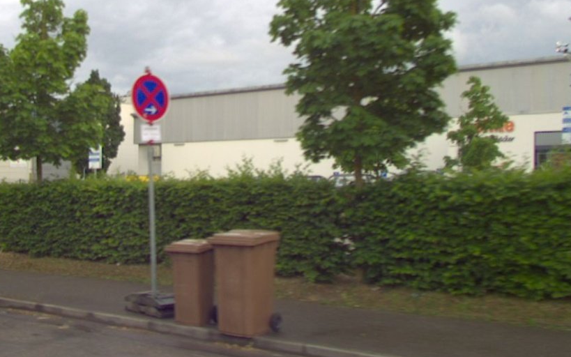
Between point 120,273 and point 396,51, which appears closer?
point 396,51

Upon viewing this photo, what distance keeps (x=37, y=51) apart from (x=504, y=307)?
971cm

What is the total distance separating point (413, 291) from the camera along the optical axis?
9.56 metres

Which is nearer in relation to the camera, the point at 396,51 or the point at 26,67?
the point at 396,51

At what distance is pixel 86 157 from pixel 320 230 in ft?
19.0

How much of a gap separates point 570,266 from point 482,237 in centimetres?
98

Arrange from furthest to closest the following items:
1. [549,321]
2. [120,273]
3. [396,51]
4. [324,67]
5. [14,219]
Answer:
[14,219], [120,273], [324,67], [396,51], [549,321]

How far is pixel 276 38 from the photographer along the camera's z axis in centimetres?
1035

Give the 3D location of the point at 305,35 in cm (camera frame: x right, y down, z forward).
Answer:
(25, -198, 1021)

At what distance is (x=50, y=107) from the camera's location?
1356 cm

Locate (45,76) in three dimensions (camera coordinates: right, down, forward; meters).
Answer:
(-4.88, -2.05, 13.62)

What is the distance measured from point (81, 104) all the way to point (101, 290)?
476cm

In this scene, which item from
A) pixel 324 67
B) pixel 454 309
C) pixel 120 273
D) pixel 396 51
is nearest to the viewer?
pixel 454 309

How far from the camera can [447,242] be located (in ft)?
31.0

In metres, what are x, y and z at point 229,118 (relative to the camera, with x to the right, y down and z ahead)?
(-4.36, -4.45, 53.17)

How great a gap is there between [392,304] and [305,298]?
1066mm

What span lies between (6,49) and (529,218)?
9.42 m

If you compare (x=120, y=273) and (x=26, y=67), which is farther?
(x=26, y=67)

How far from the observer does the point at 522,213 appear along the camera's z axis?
8901 millimetres

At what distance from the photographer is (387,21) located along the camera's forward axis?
356 inches

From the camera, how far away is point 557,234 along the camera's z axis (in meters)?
8.76

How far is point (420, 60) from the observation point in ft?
35.0

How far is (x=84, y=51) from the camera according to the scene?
14204 mm
